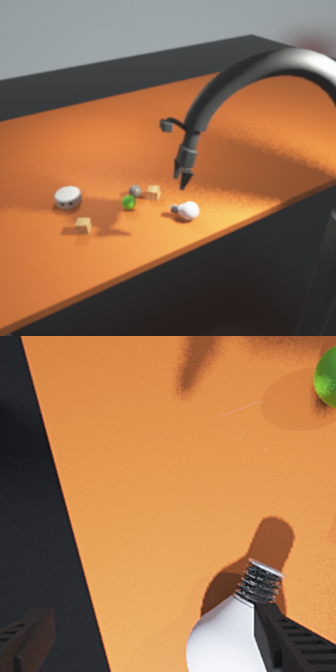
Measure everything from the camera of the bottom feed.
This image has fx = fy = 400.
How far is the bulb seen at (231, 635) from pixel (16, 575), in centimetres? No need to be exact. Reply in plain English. Going straight from the bulb seen at (231, 635) to pixel (16, 575) covers 125 cm.
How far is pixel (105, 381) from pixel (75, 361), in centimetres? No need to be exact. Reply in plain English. Going straight from pixel (105, 381) to pixel (75, 361) covers 4 cm.
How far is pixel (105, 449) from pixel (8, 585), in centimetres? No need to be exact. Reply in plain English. Going straight from pixel (105, 449) to pixel (8, 585) covers 118 cm.
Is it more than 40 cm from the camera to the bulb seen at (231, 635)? No
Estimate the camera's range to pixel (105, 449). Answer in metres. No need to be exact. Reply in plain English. Pixel (105, 449) appears at a camera distance of 0.32 m.
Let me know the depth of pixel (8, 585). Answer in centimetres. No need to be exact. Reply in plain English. The distance from the camera to pixel (8, 585) is 136 cm.
